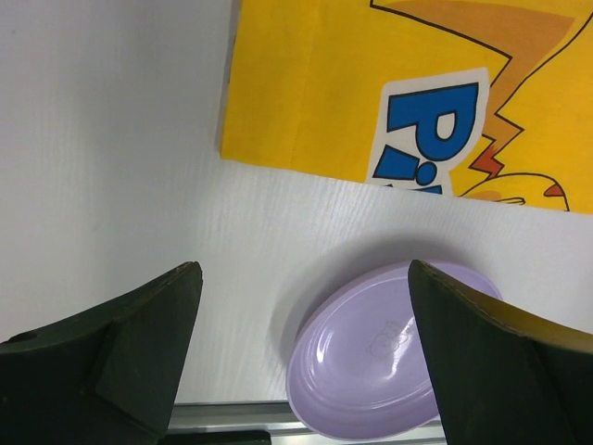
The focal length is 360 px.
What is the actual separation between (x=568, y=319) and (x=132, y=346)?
43.6cm

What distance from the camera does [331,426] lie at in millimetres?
326

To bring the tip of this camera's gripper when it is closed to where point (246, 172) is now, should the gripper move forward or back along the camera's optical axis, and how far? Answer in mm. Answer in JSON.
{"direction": "forward", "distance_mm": 79}

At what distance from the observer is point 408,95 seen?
0.228 metres

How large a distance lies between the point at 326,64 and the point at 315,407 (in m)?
0.277

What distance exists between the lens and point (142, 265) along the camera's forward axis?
24.1cm

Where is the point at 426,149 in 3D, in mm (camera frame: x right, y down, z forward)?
(87, -51, 249)

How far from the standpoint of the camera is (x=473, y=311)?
0.092 meters

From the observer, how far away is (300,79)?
0.687 feet

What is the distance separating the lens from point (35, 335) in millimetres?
77

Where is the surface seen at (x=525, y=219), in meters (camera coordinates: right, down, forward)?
(0.187, -0.003, 0.299)

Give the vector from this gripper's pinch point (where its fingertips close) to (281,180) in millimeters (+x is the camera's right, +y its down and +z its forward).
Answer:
(-14, -47, 86)

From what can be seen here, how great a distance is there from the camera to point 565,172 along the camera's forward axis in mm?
286

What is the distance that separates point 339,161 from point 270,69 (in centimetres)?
7.2

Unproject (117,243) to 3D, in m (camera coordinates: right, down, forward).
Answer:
(-0.118, 0.013, 0.230)

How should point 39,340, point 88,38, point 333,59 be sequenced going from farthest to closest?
point 333,59 → point 88,38 → point 39,340

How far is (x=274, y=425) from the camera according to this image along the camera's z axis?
1.111ft

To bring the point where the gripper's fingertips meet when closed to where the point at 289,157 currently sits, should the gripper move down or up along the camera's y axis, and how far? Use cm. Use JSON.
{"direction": "up", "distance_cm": 6.1}

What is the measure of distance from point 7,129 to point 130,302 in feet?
0.515

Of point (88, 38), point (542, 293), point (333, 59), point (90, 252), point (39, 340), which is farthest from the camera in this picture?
point (542, 293)

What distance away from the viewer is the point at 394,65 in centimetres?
21.8

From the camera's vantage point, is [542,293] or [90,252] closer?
[90,252]

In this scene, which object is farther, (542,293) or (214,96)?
(542,293)

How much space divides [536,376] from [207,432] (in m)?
0.333

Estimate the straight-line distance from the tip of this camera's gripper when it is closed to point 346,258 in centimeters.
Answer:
13.0

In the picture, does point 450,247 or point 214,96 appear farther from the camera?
point 450,247

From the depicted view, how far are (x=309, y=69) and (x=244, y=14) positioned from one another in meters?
0.045
